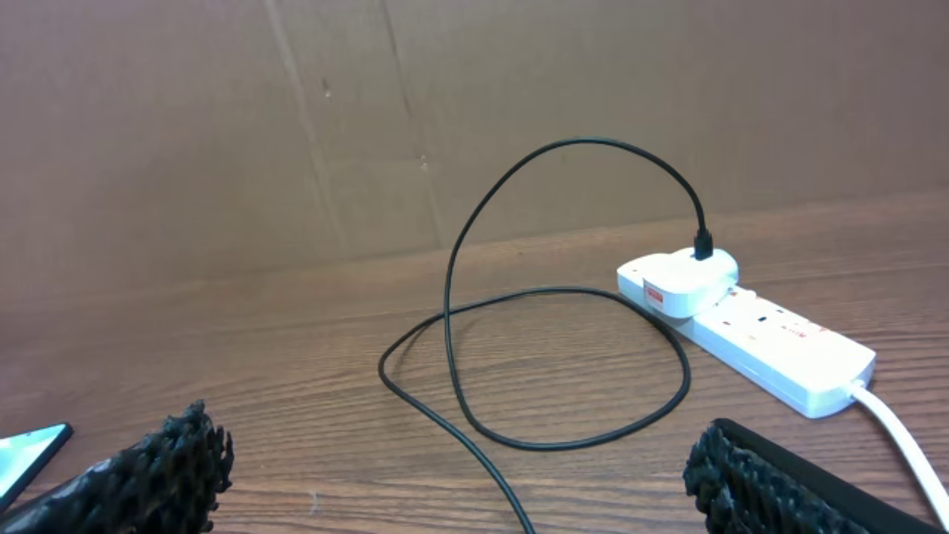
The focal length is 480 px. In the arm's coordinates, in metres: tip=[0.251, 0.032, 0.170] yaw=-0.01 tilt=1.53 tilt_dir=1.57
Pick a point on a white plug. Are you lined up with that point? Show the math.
White plug: at (792, 356)
Where the gripper would land if it went straight down: below the image
Error right in the image ~ 0.182 m
Error up in the image ~ 0.187 m
Image right, in the arm's axes = (cos(yaw), sin(yaw)) = (cos(-0.01), sin(-0.01)) = (1.000, -0.010)
Image up, in the arm's axes = (-sin(yaw), cos(yaw)) = (0.010, 1.000)
Move = error right * image right + error up * image up = 0.182 * (1.000, -0.010) + 0.187 * (0.010, 1.000) = (0.184, 0.185) m
Goal = tip + move = (0.251, 0.032) + (0.184, 0.185) = (0.435, 0.217) m
Distance to move = sqrt(0.184**2 + 0.185**2) = 0.261 m
Lined up (within 0.02 m)? 0.261 >= 0.02, so no
